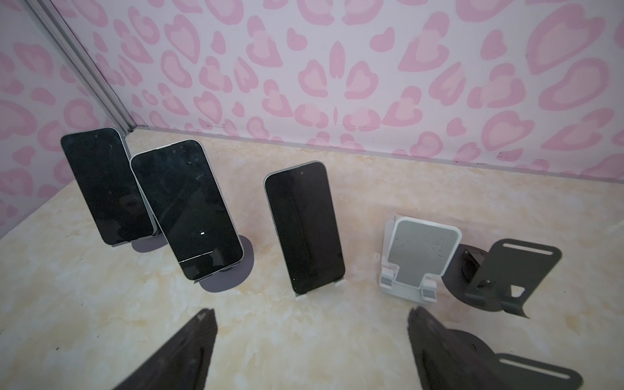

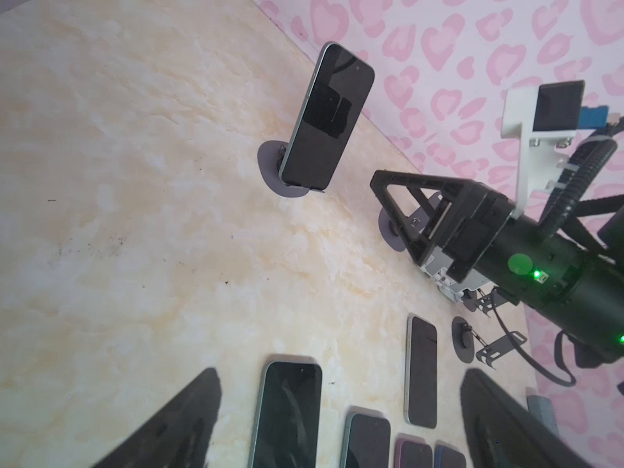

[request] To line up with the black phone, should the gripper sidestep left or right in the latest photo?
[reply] right
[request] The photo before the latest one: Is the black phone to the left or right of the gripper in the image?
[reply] left
